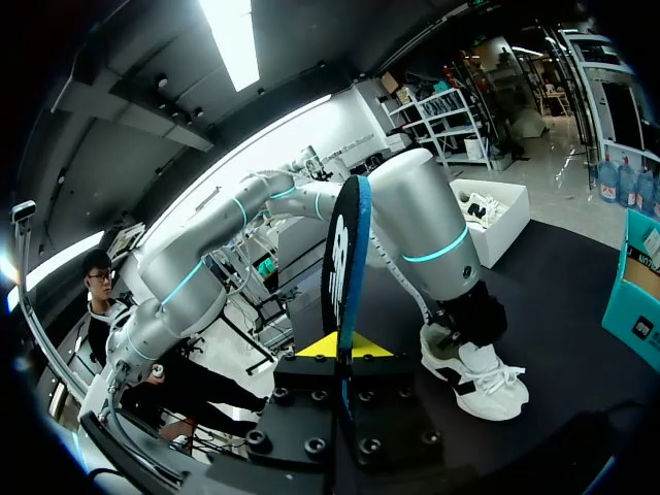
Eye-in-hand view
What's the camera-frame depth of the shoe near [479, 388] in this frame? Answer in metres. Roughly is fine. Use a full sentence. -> The shoe near [479, 388] is at a depth of 0.28 m.
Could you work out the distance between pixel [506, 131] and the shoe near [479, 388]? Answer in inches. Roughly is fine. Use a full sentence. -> The real-world distance between pixel [506, 131] and the shoe near [479, 388] is approximately 157 in.
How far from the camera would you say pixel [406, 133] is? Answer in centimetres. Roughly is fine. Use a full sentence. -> Pixel [406, 133] appears at a camera distance of 336 cm.
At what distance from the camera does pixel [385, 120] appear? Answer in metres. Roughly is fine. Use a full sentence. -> Pixel [385, 120] lies at roughly 4.26 m from the camera.
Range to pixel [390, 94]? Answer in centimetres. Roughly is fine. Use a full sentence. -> The z-distance from the camera to pixel [390, 94] is 393 cm.
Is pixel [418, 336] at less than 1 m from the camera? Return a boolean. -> True
